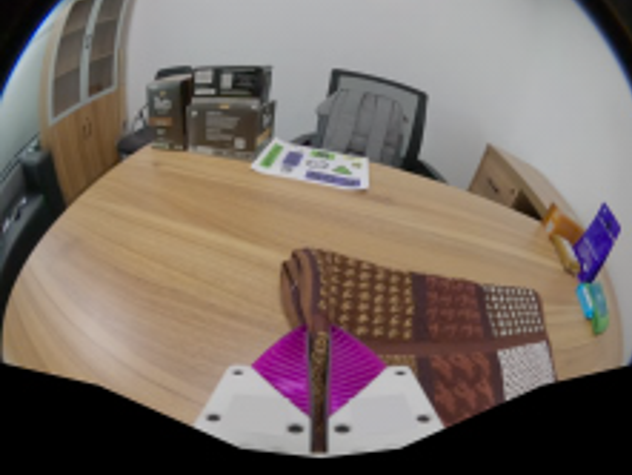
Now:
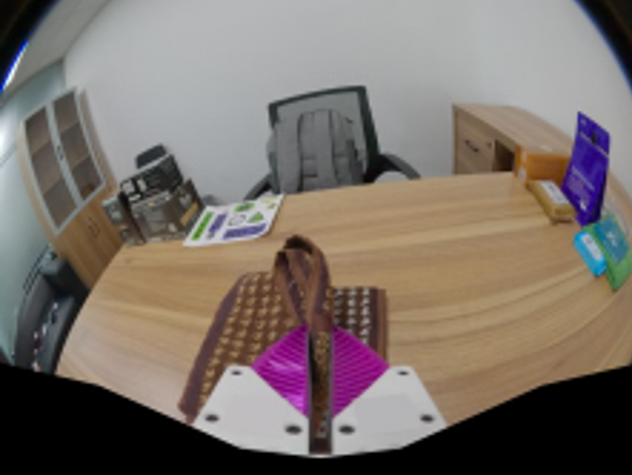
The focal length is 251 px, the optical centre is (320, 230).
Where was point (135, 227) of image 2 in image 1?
[182, 127]
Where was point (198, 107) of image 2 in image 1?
[246, 44]
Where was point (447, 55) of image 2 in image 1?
[495, 100]
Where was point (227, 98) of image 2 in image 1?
[279, 47]
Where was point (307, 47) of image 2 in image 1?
[378, 35]
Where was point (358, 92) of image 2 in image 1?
[419, 97]
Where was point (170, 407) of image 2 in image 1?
hidden
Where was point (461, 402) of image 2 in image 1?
[532, 371]
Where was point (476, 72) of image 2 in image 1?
[512, 125]
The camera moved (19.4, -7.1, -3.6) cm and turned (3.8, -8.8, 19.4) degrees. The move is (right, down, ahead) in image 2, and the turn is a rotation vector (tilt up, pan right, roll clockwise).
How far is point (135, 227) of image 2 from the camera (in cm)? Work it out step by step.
In image 1: (182, 127)
Lens distortion: too large to triangulate
Depth ~ 46.9 cm
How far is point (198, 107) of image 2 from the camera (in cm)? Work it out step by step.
In image 1: (246, 44)
Lens distortion: too large to triangulate
Depth ~ 137.2 cm
